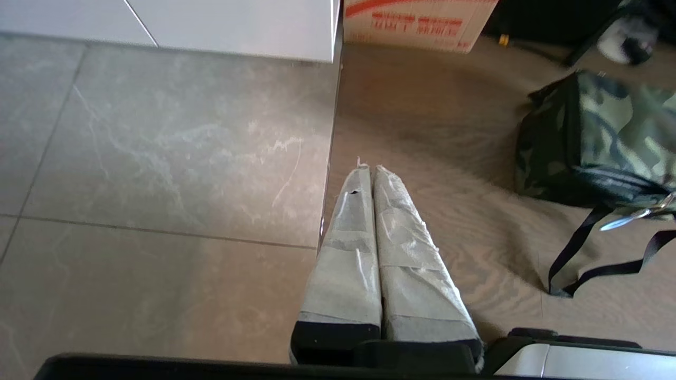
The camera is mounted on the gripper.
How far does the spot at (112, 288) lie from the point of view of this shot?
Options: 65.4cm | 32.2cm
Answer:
65.4cm
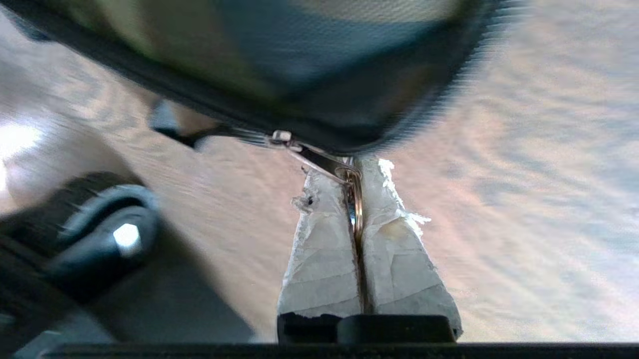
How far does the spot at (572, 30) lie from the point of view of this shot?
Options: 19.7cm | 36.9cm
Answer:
19.7cm
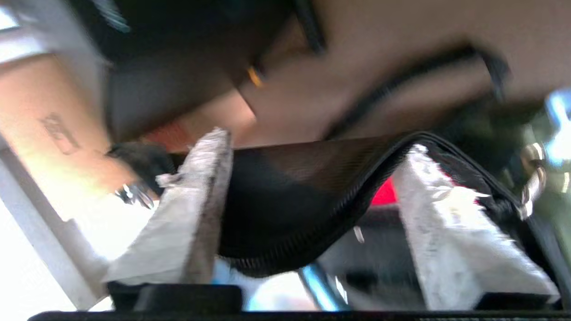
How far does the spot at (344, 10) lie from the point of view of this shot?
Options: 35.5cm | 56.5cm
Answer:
35.5cm
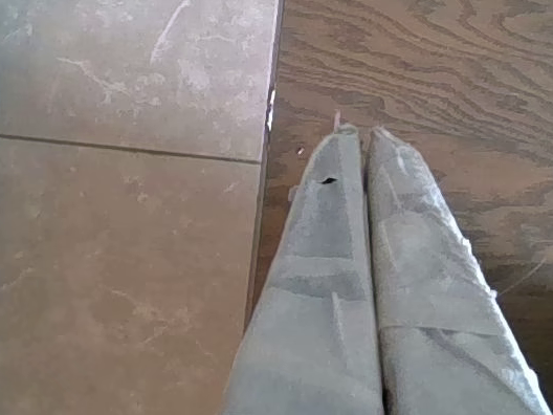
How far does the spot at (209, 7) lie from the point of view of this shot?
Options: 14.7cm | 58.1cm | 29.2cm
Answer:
58.1cm
